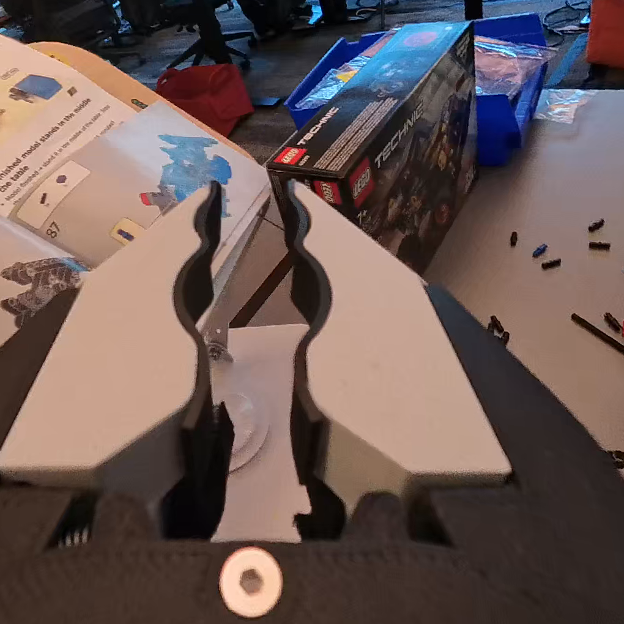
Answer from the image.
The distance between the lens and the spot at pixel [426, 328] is 89 mm.
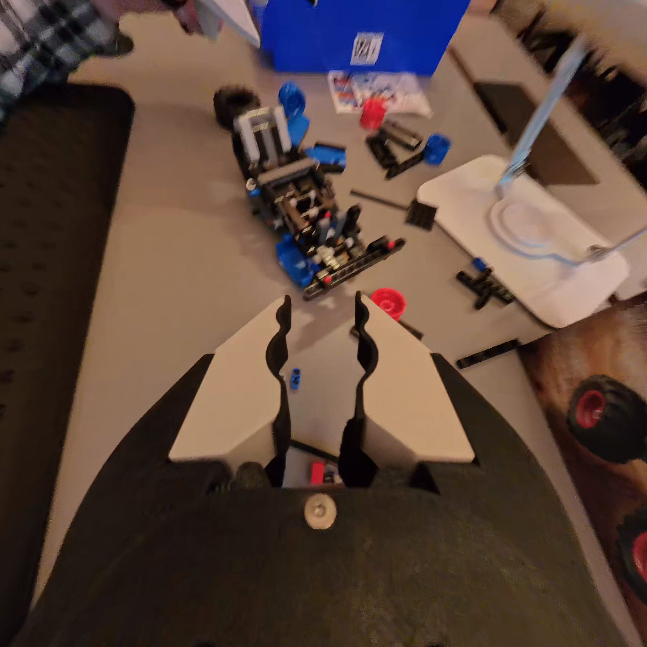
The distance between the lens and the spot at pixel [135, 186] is 280 mm.
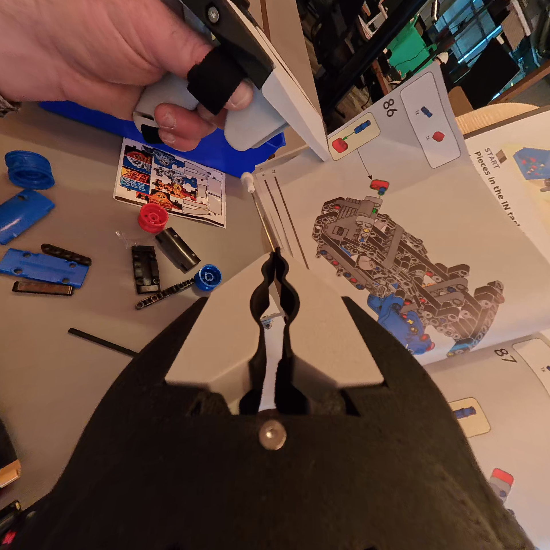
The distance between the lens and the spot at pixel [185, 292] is 289 mm.
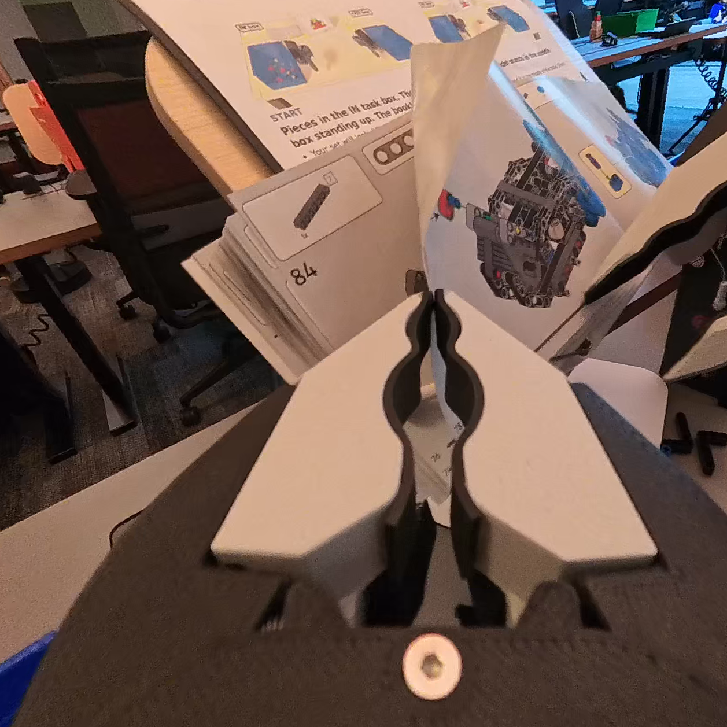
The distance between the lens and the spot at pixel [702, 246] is 196 mm.
